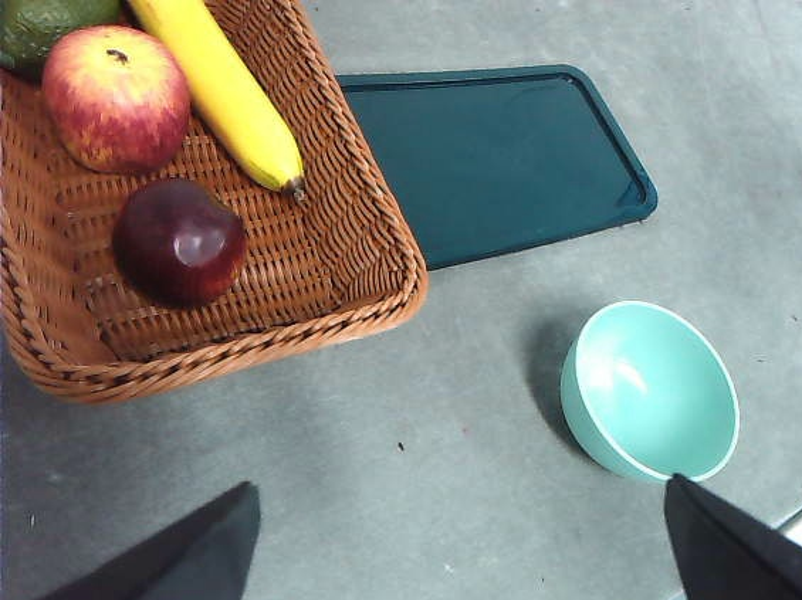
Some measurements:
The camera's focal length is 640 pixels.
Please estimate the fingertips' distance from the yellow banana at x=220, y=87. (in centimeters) About 33.9cm.
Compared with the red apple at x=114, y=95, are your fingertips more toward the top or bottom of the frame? Bottom.
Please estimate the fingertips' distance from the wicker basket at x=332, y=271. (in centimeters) About 29.4cm.
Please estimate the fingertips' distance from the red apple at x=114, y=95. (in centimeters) About 30.2cm.
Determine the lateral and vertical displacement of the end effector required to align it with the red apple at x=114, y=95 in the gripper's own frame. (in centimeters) Left: 17.3cm; up: 7.3cm.
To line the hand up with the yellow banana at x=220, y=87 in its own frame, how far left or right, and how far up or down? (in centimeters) Left: 14.2cm; up: 7.8cm.
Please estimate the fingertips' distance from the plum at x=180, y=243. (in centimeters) About 23.9cm.
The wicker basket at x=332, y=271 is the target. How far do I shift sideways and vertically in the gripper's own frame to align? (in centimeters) Left: 8.2cm; down: 2.7cm.
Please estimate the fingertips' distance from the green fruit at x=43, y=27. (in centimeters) About 36.7cm.
